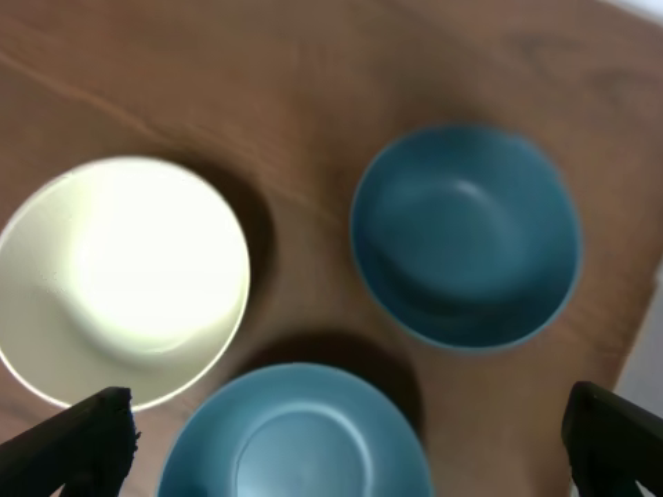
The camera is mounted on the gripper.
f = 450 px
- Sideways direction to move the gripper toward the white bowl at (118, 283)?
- left
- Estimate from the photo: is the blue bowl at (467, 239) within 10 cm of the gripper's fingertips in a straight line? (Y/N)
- N
